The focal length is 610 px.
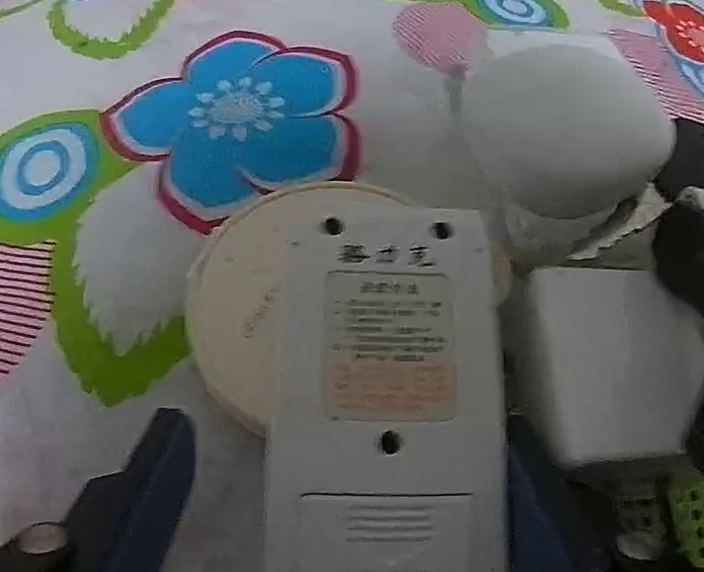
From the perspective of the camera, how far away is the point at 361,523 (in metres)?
0.099

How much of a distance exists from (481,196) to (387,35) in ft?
0.283

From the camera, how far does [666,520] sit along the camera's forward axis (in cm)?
11.8

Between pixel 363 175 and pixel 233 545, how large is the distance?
110 millimetres

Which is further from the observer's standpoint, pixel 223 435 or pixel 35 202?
pixel 35 202

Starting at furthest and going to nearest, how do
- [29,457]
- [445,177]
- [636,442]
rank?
[445,177], [29,457], [636,442]

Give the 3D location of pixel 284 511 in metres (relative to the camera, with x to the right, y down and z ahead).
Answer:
(-0.011, 0.039, 0.100)

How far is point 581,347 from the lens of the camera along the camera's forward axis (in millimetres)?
115

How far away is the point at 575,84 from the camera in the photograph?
0.445ft

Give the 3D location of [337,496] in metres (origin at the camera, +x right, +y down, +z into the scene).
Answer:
(-0.002, 0.037, 0.101)

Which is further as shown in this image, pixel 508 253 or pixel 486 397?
pixel 508 253

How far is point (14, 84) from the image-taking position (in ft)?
0.647

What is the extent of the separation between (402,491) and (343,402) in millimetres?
19

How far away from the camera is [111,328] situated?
146mm

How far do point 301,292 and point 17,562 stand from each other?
7.1 cm

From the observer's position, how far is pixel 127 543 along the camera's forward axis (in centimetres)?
7.9

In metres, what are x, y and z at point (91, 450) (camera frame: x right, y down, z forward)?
(-0.060, 0.039, 0.129)

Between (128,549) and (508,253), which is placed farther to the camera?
(508,253)

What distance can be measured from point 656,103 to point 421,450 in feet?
0.343

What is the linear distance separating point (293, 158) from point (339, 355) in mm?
88

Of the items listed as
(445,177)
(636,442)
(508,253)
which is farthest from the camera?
(445,177)

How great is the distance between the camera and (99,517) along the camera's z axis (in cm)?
8.1

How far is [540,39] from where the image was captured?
0.175 m
